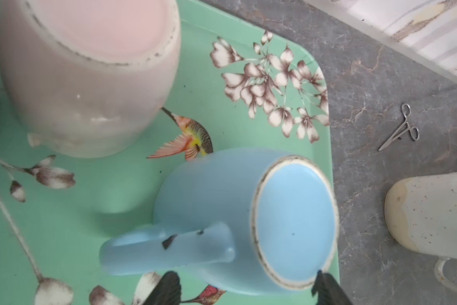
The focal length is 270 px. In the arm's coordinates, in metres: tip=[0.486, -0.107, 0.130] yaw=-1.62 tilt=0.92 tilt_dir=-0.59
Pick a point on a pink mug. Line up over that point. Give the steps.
Pink mug: pixel (92, 37)
Where the gripper would land: (202, 268)
Gap right in the image ≈ -0.059 m
Gap up in the image ≈ 0.077 m
Image right, in the arm's axes = (cos(yaw), sin(yaw)) = (cos(-1.62), sin(-1.62)) = (-0.049, -0.999)
Image up, in the arm's axes = (-sin(yaw), cos(yaw)) = (0.999, -0.049)
Move = gap right × image right + gap up × image up = -0.059 × (-0.049, -0.999) + 0.077 × (0.999, -0.049) = (0.080, 0.055) m
Target = tip + move = (0.486, -0.107) + (0.080, 0.055) = (0.566, -0.052) m
Distance to move = √(0.080² + 0.055²) = 0.097 m
Lined up before the move (within 0.02 m)? 0.097 ≥ 0.02, so no
